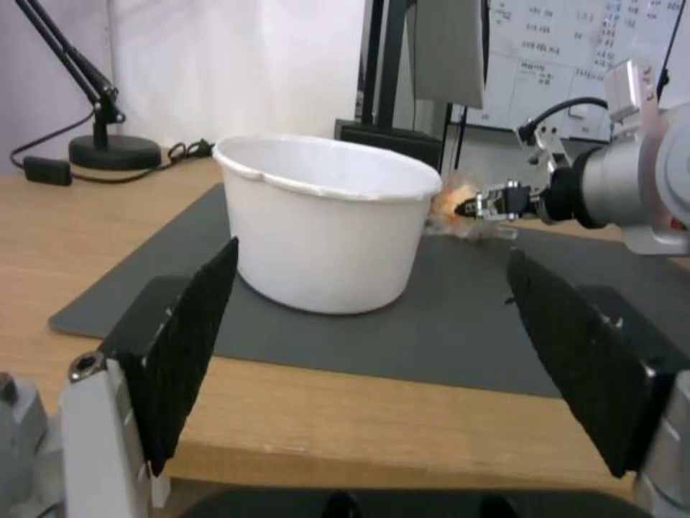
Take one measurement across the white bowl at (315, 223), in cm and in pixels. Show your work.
Real size ≈ 17.1 cm
Edges: (228, 211), (418, 239)
Size in pixels = sqrt((418 - 228)^2 + (239 - 211)^2) = 192 px
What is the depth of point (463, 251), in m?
0.489
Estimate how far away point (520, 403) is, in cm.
25.1
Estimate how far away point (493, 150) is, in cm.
297.4
